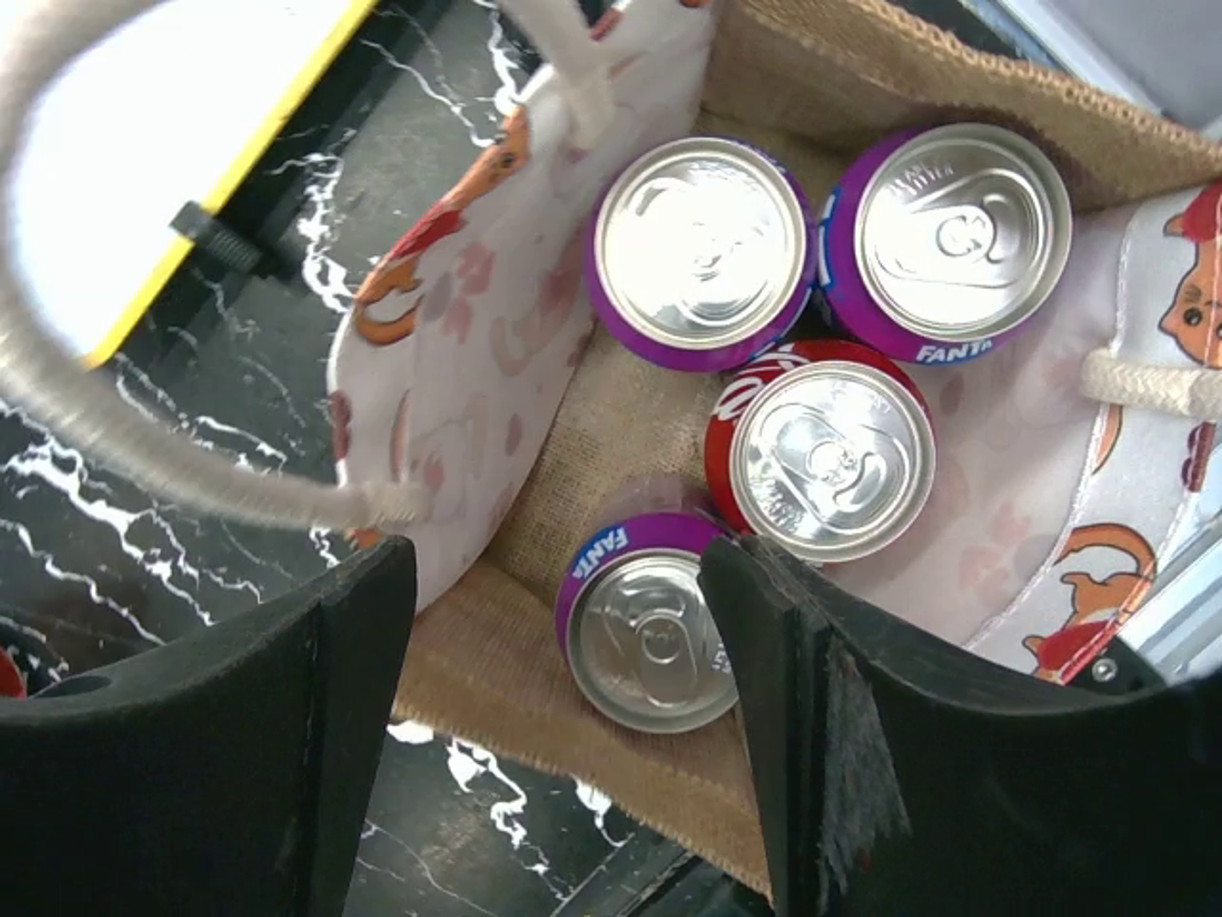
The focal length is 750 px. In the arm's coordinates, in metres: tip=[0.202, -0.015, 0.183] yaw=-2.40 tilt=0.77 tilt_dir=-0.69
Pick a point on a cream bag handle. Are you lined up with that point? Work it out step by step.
Cream bag handle: pixel (79, 405)
Going straight down, the gripper lands at: (632, 459)
Gap right in the image ≈ -0.059 m
Gap up in the image ≈ 0.030 m
Image right, in the arm's axes = (cos(yaw), sin(yaw)) = (cos(-2.40), sin(-2.40)) = (-0.737, -0.675)
Image up, in the arm's axes = (-sin(yaw), cos(yaw)) = (0.675, -0.737)
Move = gap right × image right + gap up × image up = -0.059 × (-0.737, -0.675) + 0.030 × (0.675, -0.737) = (0.064, 0.018) m
New position = tip + move = (0.202, -0.015) + (0.064, 0.018) = (0.266, 0.003) m
Distance to move = √(0.064² + 0.018²) = 0.066 m
Lined up (within 0.02 m)? 0.066 ≥ 0.02, so no
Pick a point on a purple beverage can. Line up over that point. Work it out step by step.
Purple beverage can: pixel (701, 234)
Going straight down, the gripper lands at: (632, 459)
Gap right in the image ≈ 0.025 m
Gap up in the image ≈ 0.070 m
Image right, in the arm's axes = (cos(yaw), sin(yaw)) = (cos(-2.40), sin(-2.40)) = (-0.737, -0.675)
Image up, in the arm's axes = (-sin(yaw), cos(yaw)) = (0.675, -0.737)
Move = gap right × image right + gap up × image up = 0.025 × (-0.737, -0.675) + 0.070 × (0.675, -0.737) = (0.029, -0.068) m
New position = tip + move = (0.202, -0.015) + (0.029, -0.068) = (0.231, -0.083) m
Distance to move = √(0.029² + (-0.068)²) = 0.074 m
Lined up before the move (within 0.02 m)? 0.074 ≥ 0.02, so no
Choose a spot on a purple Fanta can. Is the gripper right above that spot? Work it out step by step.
Purple Fanta can: pixel (642, 648)
Going straight down, the gripper lands at: (632, 459)
Gap right in the image ≈ 0.012 m
Gap up in the image ≈ -0.041 m
Image right, in the arm's axes = (cos(yaw), sin(yaw)) = (cos(-2.40), sin(-2.40)) = (-0.737, -0.675)
Image up, in the arm's axes = (-sin(yaw), cos(yaw)) = (0.675, -0.737)
Move = gap right × image right + gap up × image up = 0.012 × (-0.737, -0.675) + (-0.041) × (0.675, -0.737) = (-0.037, 0.022) m
New position = tip + move = (0.202, -0.015) + (-0.037, 0.022) = (0.165, 0.007) m
Distance to move = √((-0.037)² + 0.022²) = 0.043 m
Lined up (within 0.02 m)? 0.043 ≥ 0.02, so no
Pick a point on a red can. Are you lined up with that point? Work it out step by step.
Red can: pixel (821, 434)
Going straight down, the gripper lands at: (632, 459)
Gap right in the image ≈ 0.059 m
Gap up in the image ≈ 0.020 m
Image right, in the arm's axes = (cos(yaw), sin(yaw)) = (cos(-2.40), sin(-2.40)) = (-0.737, -0.675)
Image up, in the arm's axes = (-sin(yaw), cos(yaw)) = (0.675, -0.737)
Move = gap right × image right + gap up × image up = 0.059 × (-0.737, -0.675) + 0.020 × (0.675, -0.737) = (-0.030, -0.055) m
New position = tip + move = (0.202, -0.015) + (-0.030, -0.055) = (0.172, -0.070) m
Distance to move = √((-0.030)² + (-0.055)²) = 0.063 m
Lined up (within 0.02 m)? 0.063 ≥ 0.02, so no
